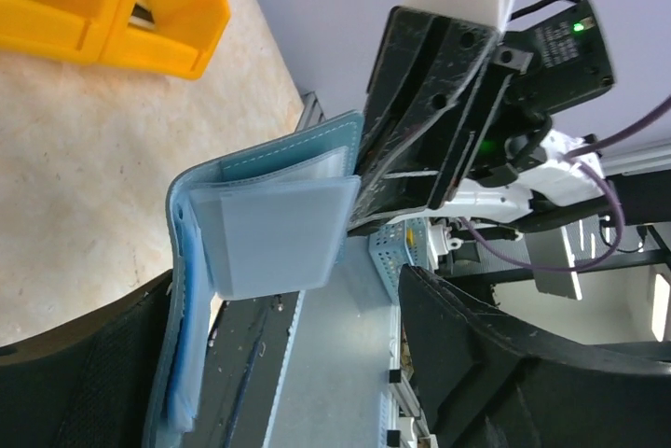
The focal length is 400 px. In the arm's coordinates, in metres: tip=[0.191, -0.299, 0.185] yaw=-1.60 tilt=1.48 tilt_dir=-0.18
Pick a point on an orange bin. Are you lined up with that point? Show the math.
Orange bin: at (68, 30)
Where the gripper would land if it went straight down: (26, 333)
Offset right in the image ≈ -0.059 m, after correcting for the viewing angle (in raw pixels, the point is right of the landing spot)
Offset up in the image ≈ 0.160 m
Image right, in the arm's axes = (cos(yaw), sin(yaw)) = (cos(-1.60), sin(-1.60)) = (-0.029, -1.000)
Image up, in the arm's axes = (-sin(yaw), cos(yaw)) = (1.000, -0.029)
Move = offset right · image right + offset up · image up = -0.059 · (-0.029, -1.000) + 0.160 · (1.000, -0.029) = (0.162, 0.054) m
New position = tip + move = (0.191, -0.299) + (0.162, 0.054) = (0.353, -0.245) m
Distance to move = √(0.162² + 0.054²) = 0.171 m
Lined up (within 0.02 m)? 0.171 ≥ 0.02, so no
